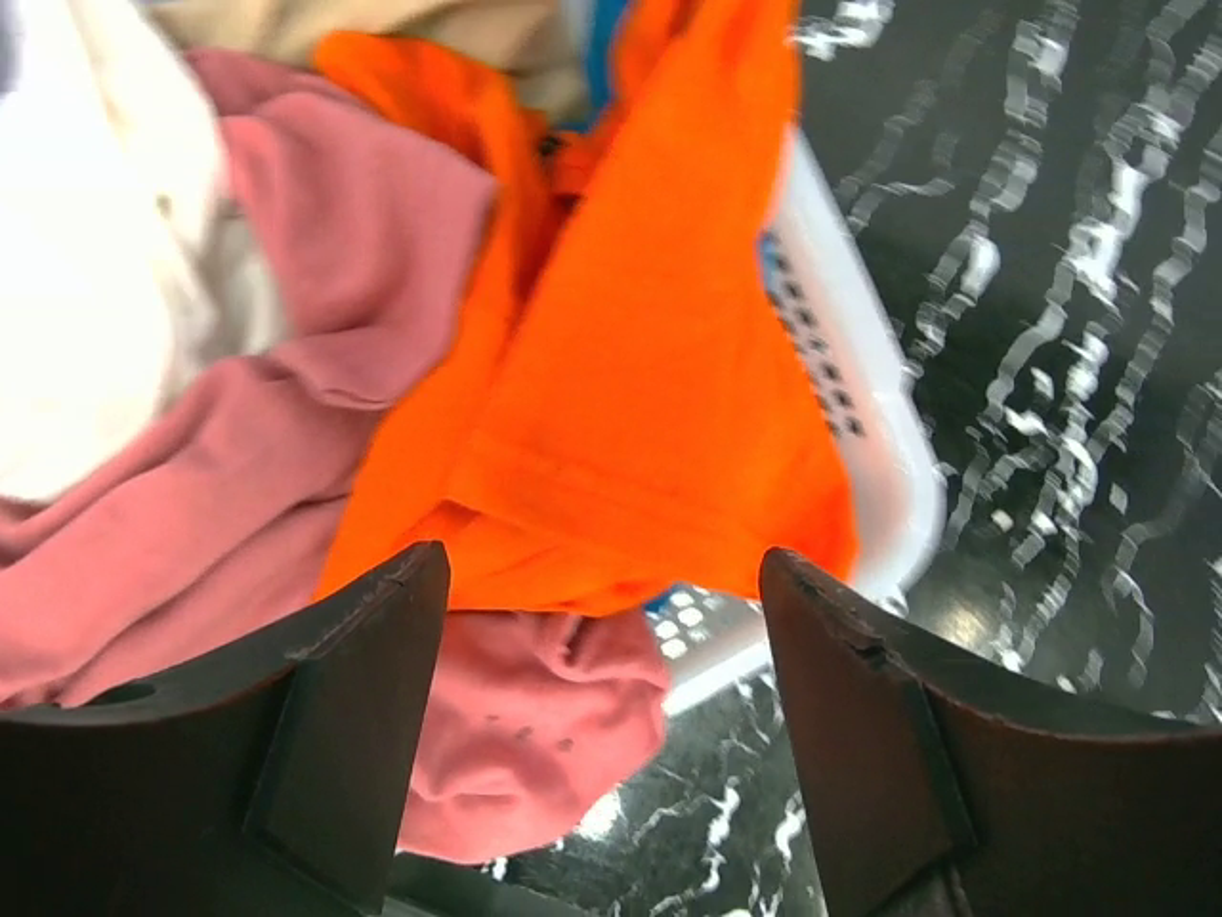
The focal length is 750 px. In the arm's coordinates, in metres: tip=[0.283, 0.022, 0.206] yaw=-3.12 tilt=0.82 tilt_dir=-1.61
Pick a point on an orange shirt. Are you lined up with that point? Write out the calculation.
Orange shirt: at (617, 438)
Where the gripper would land if it went straight down: (595, 531)
Offset right in the image ≈ 0.007 m
Offset up in the image ≈ 0.024 m
Image right, in the arm's axes = (cos(yaw), sin(yaw)) = (cos(-3.12), sin(-3.12)) = (-1.000, -0.022)
Image up, in the arm's axes = (-sin(yaw), cos(yaw)) = (0.022, -1.000)
Move = offset right · image right + offset up · image up = 0.007 · (-1.000, -0.022) + 0.024 · (0.022, -1.000) = (-0.006, -0.024) m
Goal = tip + move = (0.283, 0.022) + (-0.006, -0.024) = (0.277, -0.002) m
Length of the move = √((-0.006)² + (-0.024)²) = 0.025 m
Lined up (within 0.02 m)? 0.025 ≥ 0.02, so no
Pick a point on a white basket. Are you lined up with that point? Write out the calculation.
White basket: at (829, 306)
Where the gripper would land if it went straight down: (595, 531)
Offset right in the image ≈ 0.078 m
Offset up in the image ≈ 0.067 m
Image right, in the arm's axes = (cos(yaw), sin(yaw)) = (cos(-3.12), sin(-3.12)) = (-1.000, -0.022)
Image up, in the arm's axes = (-sin(yaw), cos(yaw)) = (0.022, -1.000)
Move = offset right · image right + offset up · image up = 0.078 · (-1.000, -0.022) + 0.067 · (0.022, -1.000) = (-0.077, -0.069) m
Goal = tip + move = (0.283, 0.022) + (-0.077, -0.069) = (0.206, -0.047) m
Length of the move = √((-0.077)² + (-0.069)²) = 0.103 m
Lined up (within 0.02 m)? 0.103 ≥ 0.02, so no
